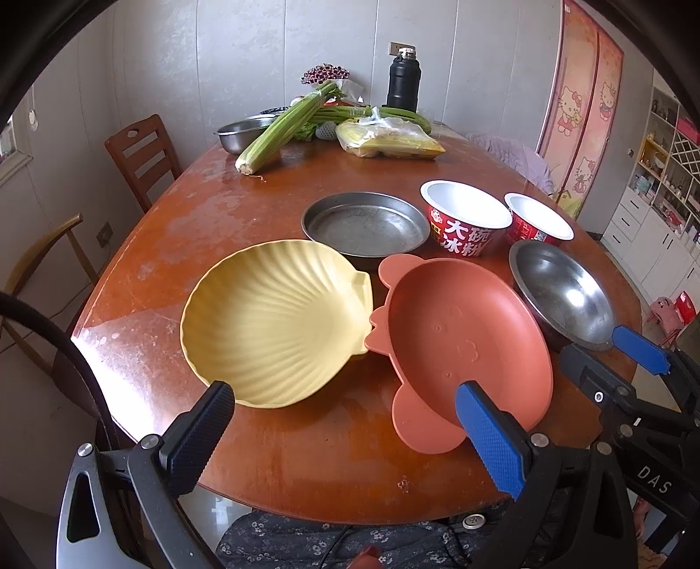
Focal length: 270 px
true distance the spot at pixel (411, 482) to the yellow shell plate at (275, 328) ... 14.5cm
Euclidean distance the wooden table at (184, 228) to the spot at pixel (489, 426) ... 38.1cm
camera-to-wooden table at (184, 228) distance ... 30.4cm
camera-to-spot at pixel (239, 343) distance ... 18.9cm
